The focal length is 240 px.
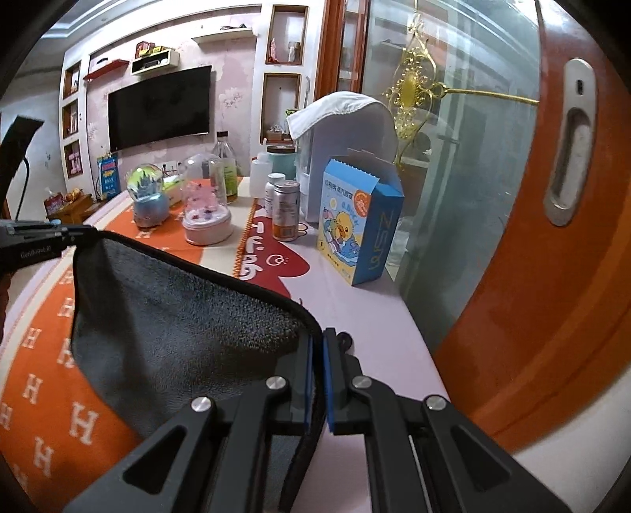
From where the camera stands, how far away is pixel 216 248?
0.434 metres

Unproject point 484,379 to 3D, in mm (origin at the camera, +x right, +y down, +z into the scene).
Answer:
(185, 118, 198)

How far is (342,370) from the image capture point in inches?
3.28

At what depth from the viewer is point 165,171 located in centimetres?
179.8

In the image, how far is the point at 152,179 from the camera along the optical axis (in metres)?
0.450

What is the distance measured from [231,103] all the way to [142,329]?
83.50 inches

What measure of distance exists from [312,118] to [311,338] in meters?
0.406

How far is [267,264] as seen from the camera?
0.410m

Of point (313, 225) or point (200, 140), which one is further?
point (200, 140)

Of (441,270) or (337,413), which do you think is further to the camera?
(441,270)

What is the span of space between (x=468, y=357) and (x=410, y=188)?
44.7cm

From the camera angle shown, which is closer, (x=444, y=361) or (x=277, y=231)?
(x=444, y=361)

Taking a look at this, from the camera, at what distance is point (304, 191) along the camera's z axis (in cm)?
48.8

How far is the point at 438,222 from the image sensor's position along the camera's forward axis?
0.482 meters

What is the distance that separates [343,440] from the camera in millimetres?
192

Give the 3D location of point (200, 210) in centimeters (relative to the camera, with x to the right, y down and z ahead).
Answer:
(-23.6, -12.5, 44.3)

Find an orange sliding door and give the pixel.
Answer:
(560, 197)

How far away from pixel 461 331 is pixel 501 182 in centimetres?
21.3
